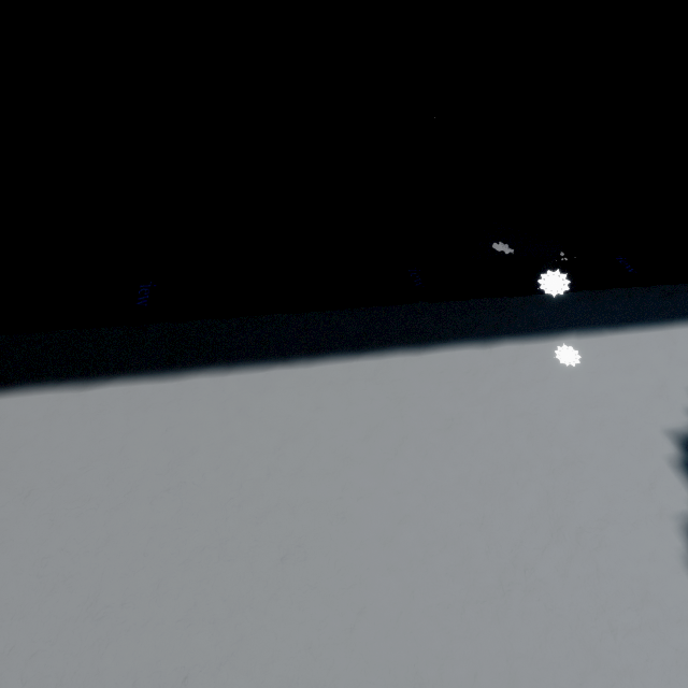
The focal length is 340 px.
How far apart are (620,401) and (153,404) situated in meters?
3.66

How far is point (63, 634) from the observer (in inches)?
66.7

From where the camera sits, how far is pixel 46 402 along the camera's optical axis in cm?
239

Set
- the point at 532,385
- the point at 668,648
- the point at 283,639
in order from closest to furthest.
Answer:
the point at 283,639
the point at 668,648
the point at 532,385

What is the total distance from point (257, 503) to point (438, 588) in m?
1.15

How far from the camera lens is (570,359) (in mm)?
2094

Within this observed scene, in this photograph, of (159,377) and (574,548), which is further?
(159,377)

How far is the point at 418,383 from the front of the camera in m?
2.76

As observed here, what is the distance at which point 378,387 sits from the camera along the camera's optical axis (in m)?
2.71

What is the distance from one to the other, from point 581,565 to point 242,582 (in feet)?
6.54

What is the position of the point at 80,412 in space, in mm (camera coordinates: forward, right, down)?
(2377, -1824, 472)

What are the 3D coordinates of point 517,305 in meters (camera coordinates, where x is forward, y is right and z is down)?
(3.41, 1.72, -0.38)

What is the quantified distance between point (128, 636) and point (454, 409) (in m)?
2.35

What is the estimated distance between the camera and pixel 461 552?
207 centimetres

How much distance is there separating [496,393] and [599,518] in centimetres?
101

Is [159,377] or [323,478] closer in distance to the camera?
[323,478]

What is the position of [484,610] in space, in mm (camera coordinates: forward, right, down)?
(1899, 775, 1469)

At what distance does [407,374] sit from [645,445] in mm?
1845

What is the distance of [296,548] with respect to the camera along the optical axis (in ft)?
6.59

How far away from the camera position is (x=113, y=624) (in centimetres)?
174

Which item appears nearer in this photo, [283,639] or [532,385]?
[283,639]

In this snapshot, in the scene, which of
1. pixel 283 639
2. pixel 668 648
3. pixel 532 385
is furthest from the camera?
pixel 532 385

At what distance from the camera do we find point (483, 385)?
9.20 ft
